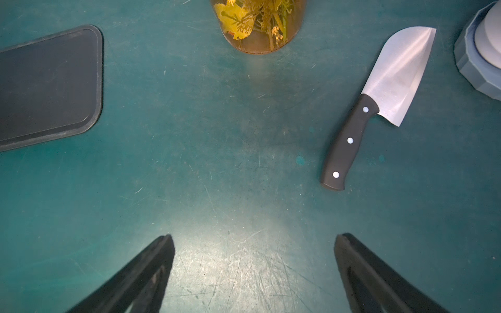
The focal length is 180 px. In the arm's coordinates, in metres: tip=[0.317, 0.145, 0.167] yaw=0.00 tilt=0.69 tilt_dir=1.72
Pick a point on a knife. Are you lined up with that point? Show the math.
Knife: pixel (392, 84)
Going straight down, the gripper lands at: (266, 216)
Offset right in the picture ≈ 0.185 m
Offset up in the picture ≈ 0.177 m
Picture right, in the arm's axes = (cos(yaw), sin(yaw)) = (cos(0.00), sin(0.00)) = (1.000, 0.000)
Picture up, in the arm's axes = (-sin(yaw), cos(yaw)) = (0.000, 1.000)
Move = offset right × picture right + offset up × picture up = 0.185 × (1.000, 0.000) + 0.177 × (0.000, 1.000) = (0.185, 0.177) m
New position = tip + move = (0.317, 0.145) + (0.185, 0.177) = (0.502, 0.322) m
Distance to move = √(0.185² + 0.177²) = 0.256 m
Lined up (within 0.02 m)? 0.256 ≥ 0.02, so no
